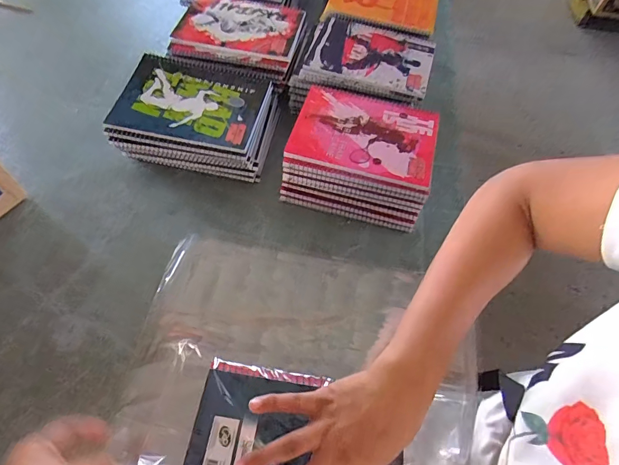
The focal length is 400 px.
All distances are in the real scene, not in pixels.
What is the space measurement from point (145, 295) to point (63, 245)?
0.14 meters

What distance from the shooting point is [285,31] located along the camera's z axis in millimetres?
672

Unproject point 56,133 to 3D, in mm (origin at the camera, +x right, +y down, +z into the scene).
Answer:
(-393, -153, 615)

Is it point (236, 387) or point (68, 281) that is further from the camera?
point (68, 281)

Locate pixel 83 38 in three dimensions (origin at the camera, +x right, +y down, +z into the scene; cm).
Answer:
(-45.5, -39.1, 80.0)

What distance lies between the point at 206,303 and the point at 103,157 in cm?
29.2

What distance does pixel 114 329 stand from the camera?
46.1cm

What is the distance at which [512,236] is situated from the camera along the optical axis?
340 millimetres

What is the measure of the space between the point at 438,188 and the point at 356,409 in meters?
0.41

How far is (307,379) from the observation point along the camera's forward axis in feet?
1.32

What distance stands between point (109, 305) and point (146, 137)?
0.22 meters

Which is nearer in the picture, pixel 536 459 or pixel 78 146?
pixel 536 459

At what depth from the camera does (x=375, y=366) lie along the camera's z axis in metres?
0.32

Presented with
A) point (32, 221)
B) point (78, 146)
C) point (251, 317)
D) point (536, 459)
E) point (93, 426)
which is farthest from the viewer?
point (78, 146)

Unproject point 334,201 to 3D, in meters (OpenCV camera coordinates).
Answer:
(0.035, -0.045, 0.566)

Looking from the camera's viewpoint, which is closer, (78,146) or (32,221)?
(32,221)

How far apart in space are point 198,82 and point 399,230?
365 mm

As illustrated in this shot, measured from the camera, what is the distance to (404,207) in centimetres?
54.7

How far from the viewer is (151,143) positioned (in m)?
0.54

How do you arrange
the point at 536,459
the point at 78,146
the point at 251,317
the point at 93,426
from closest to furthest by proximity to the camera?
1. the point at 536,459
2. the point at 93,426
3. the point at 251,317
4. the point at 78,146

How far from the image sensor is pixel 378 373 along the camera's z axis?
1.038ft

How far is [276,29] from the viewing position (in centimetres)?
67.6

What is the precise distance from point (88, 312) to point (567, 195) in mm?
508
